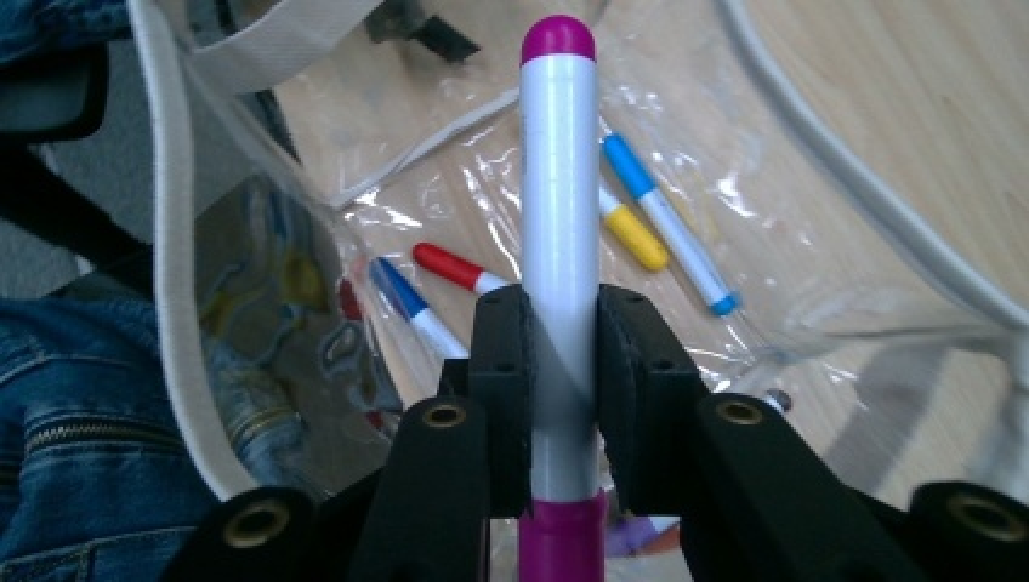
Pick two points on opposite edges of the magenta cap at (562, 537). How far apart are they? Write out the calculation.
Physical span ≈ 1.6 cm
Opposite edges: (520, 537), (603, 537)
Span in the image = 603 − 520 = 83 px
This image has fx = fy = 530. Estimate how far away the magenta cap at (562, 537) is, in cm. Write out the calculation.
Depth = focal length × physical span / span in the image = 530 × 1.6 / 83 = 10.2 cm
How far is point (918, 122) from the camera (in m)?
0.35
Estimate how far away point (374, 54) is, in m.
0.37
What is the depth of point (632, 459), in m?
0.08
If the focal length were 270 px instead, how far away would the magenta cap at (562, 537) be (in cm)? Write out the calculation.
Depth = focal length × physical span / span in the image = 270 × 1.6 / 83 = 5.2 cm
